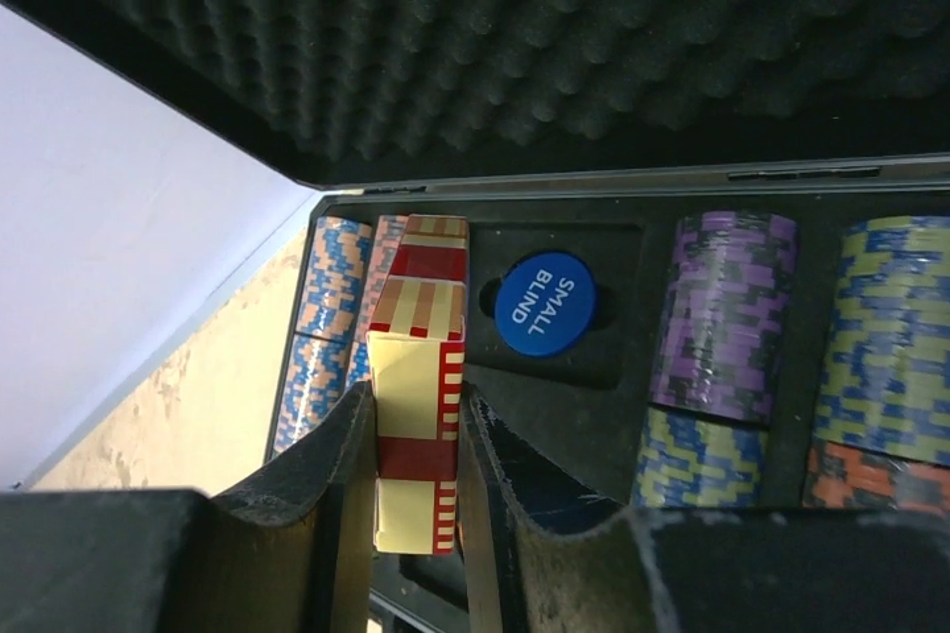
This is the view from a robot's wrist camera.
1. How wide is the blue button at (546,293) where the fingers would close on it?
4.8 cm
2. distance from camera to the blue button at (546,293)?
25.6 cm
